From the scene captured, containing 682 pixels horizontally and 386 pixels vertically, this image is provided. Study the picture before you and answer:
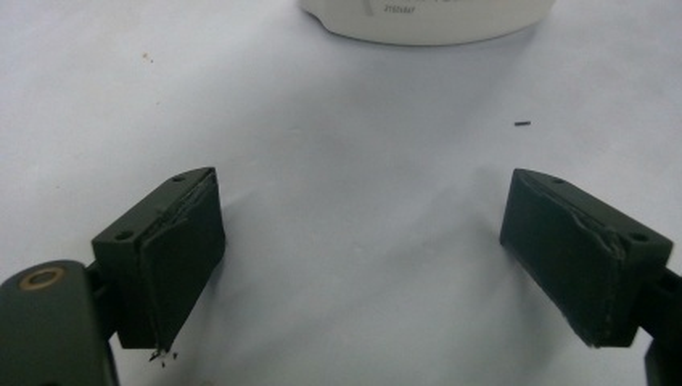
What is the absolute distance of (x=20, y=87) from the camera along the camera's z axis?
12.3cm

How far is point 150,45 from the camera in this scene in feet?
0.434

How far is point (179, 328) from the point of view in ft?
0.241

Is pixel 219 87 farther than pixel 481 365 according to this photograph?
Yes

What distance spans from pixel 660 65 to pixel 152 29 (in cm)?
19.8

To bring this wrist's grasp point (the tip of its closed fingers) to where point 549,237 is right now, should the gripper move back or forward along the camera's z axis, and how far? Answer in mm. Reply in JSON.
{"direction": "back", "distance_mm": 35}

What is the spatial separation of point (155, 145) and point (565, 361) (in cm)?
13.8

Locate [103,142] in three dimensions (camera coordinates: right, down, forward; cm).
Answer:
(-7.9, -1.7, 11.5)

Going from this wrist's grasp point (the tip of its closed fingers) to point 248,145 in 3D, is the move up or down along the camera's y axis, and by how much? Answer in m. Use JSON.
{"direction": "up", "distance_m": 0.018}

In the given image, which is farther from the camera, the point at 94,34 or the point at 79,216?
the point at 94,34

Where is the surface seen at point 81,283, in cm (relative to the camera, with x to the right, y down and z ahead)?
(-4.5, 1.6, 6.0)

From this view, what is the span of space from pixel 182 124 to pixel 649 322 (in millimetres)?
131

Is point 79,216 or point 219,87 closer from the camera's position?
point 79,216

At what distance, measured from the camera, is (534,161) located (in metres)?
0.116

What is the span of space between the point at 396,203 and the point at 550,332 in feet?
0.181

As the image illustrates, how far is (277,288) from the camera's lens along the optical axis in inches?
3.86

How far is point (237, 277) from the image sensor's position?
9.9 centimetres

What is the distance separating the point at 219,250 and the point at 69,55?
0.100 metres

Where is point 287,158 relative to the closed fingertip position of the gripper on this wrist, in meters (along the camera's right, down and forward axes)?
(-0.028, -0.013, 0.003)

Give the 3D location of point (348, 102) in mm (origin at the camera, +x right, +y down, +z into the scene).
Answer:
(2, -32, 124)

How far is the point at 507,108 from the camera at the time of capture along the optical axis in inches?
4.89

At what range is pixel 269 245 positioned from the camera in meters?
0.103

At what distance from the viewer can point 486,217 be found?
0.353 ft

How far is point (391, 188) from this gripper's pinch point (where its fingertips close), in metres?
0.007

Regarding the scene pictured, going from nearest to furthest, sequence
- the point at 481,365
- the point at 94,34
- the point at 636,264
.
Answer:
the point at 636,264, the point at 481,365, the point at 94,34

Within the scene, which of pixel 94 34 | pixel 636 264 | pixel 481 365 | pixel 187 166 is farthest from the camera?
pixel 94 34
